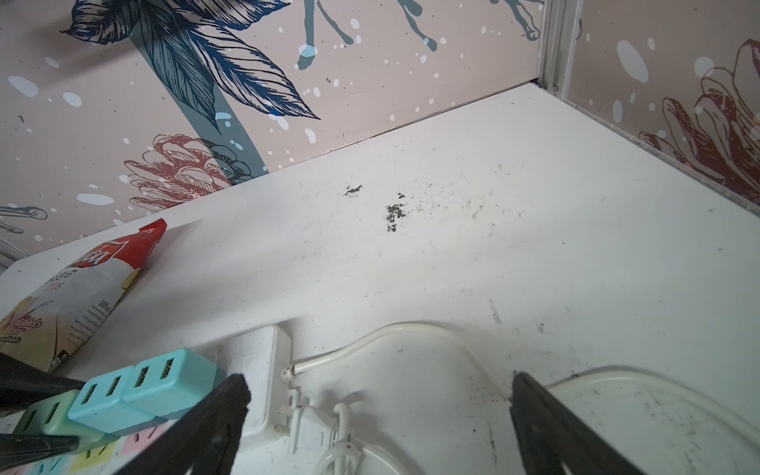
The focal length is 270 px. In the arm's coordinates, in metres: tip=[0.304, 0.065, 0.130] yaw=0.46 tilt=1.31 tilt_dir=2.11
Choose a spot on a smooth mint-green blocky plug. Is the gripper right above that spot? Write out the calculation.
Smooth mint-green blocky plug: pixel (170, 381)
Going straight down, the gripper lands at: (429, 455)
Offset right in the picture ≈ -0.153 m
Offset up in the picture ≈ 0.033 m
Picture right, in the arm's axes = (cos(yaw), sin(yaw)) = (cos(0.46), sin(0.46)) = (0.896, 0.444)
Picture up, in the arm's axes = (-sin(yaw), cos(yaw)) = (-0.444, 0.896)
Move = offset right × picture right + offset up × picture up = -0.153 × (0.896, 0.444) + 0.033 × (-0.444, 0.896) = (-0.152, -0.038) m
Target = tip + move = (0.304, 0.065) + (-0.152, -0.038) = (0.152, 0.027) m
Length of the move = √((-0.152)² + (-0.038)²) = 0.157 m
Lined up (within 0.02 m)? 0.157 ≥ 0.02, so no
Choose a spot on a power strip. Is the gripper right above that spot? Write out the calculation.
Power strip: pixel (254, 355)
Going straight down, the gripper lands at: (429, 455)
Offset right in the picture ≈ -0.131 m
Offset up in the picture ≈ 0.065 m
Picture right, in the arm's axes = (cos(yaw), sin(yaw)) = (cos(0.46), sin(0.46)) = (0.896, 0.444)
Picture up, in the arm's axes = (-sin(yaw), cos(yaw)) = (-0.444, 0.896)
Move = offset right × picture right + offset up × picture up = -0.131 × (0.896, 0.444) + 0.065 × (-0.444, 0.896) = (-0.146, 0.000) m
Target = tip + move = (0.304, 0.065) + (-0.146, 0.000) = (0.158, 0.065) m
Length of the move = √((-0.146)² + 0.000²) = 0.146 m
Lined up (within 0.02 m)? 0.146 ≥ 0.02, so no
